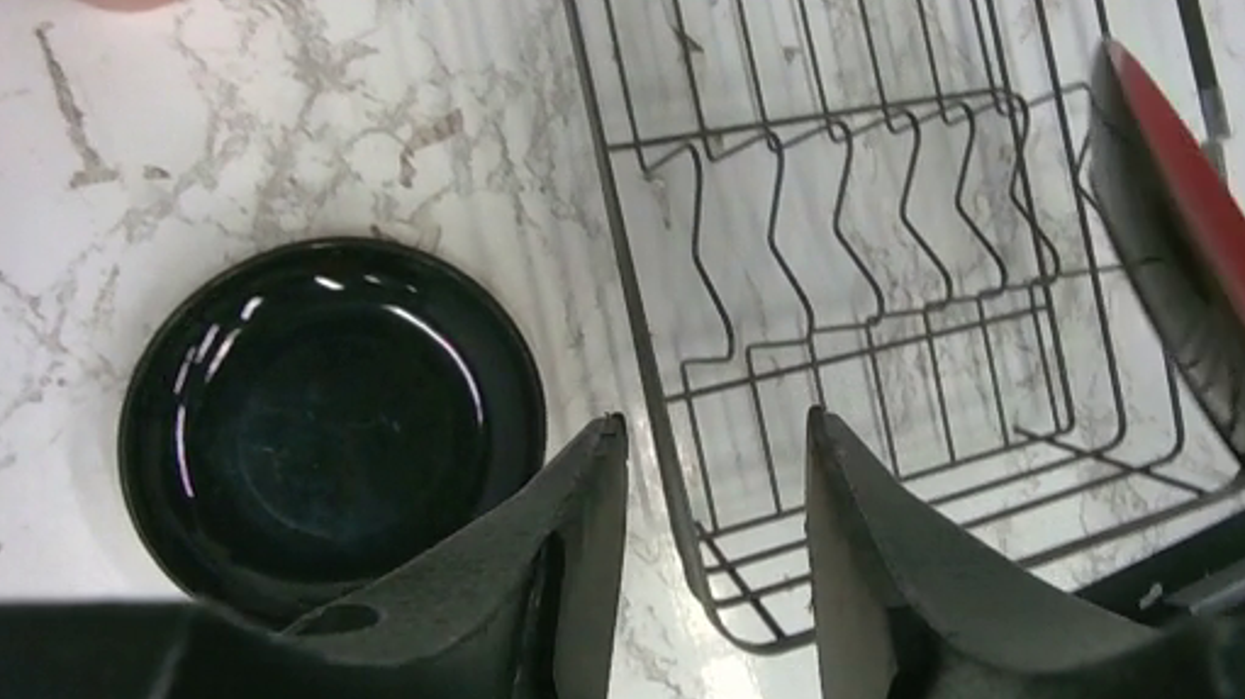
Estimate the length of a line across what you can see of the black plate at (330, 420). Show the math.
Real size ≈ 14.9 cm
Edges: (135, 527), (498, 304)
Size in the image = √((498 − 135)² + (527 − 304)²) = 426 px
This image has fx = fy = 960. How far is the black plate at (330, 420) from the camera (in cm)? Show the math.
Distance = focal length × real size ÷ size in the image = 960 × 14.9 ÷ 426 = 33.6 cm
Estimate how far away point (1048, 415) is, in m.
0.493
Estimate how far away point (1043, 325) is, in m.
0.494
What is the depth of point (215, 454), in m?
0.350
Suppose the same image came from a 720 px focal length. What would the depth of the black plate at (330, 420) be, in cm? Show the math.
Distance = focal length × real size ÷ size in the image = 720 × 14.9 ÷ 426 = 25.2 cm
